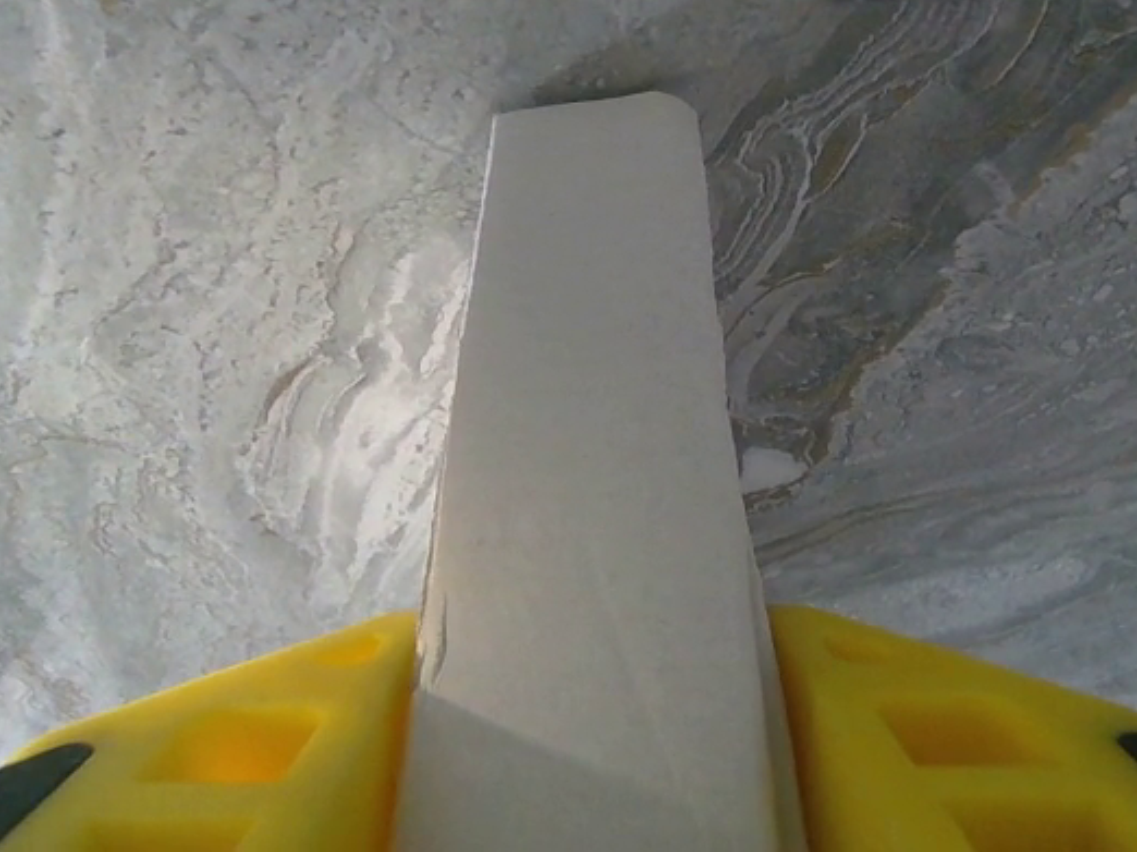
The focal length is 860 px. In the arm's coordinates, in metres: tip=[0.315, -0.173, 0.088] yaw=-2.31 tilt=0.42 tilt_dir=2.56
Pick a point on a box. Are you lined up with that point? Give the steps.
Box: pixel (593, 463)
Spot straight below the gripper: (558, 199)
Error right in the picture ~ 0.001 m
Error up in the picture ~ 0.018 m (as if seen from straight overhead; perspective puts the point's pixel below the landing spot)
Picture right, in the arm's axes = (cos(yaw), sin(yaw)) = (cos(-2.31), sin(-2.31)) = (-0.674, -0.739)
Picture up, in the arm's axes = (-sin(yaw), cos(yaw)) = (0.739, -0.674)
Move = error right * picture right + error up * picture up = 0.001 * (-0.674, -0.739) + 0.018 * (0.739, -0.674) = (0.013, -0.013) m
Target = tip + move = (0.315, -0.173) + (0.013, -0.013) = (0.328, -0.186) m
Distance to move = sqrt(0.013**2 + (-0.013)**2) = 0.018 m
Lined up (within 0.02 m)? 0.018 < 0.02, so yes
